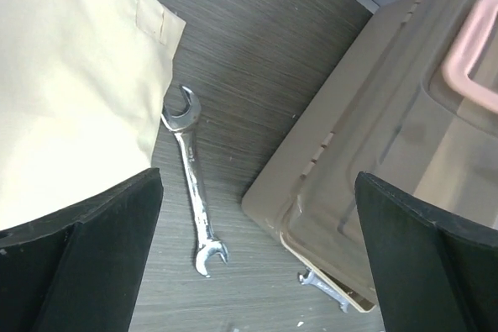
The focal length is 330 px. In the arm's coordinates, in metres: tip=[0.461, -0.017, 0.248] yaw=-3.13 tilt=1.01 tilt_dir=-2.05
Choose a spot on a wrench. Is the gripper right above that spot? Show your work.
Wrench: pixel (181, 125)
Where the gripper would land: (134, 149)
Gap right in the picture ≈ 0.056 m
Gap up in the picture ≈ 0.022 m
Picture right, in the arm's axes = (cos(yaw), sin(yaw)) = (cos(-3.13), sin(-3.13)) = (-1.000, -0.012)
Picture up, in the arm's axes = (-sin(yaw), cos(yaw)) = (0.012, -1.000)
Move = gap right × picture right + gap up × picture up = 0.056 × (-1.000, -0.012) + 0.022 × (0.012, -1.000) = (-0.056, -0.023) m
New position = tip + move = (0.461, -0.017) + (-0.056, -0.023) = (0.405, -0.040) m
Distance to move = √((-0.056)² + (-0.023)²) = 0.061 m
Lined up (within 0.02 m)? 0.061 ≥ 0.02, so no
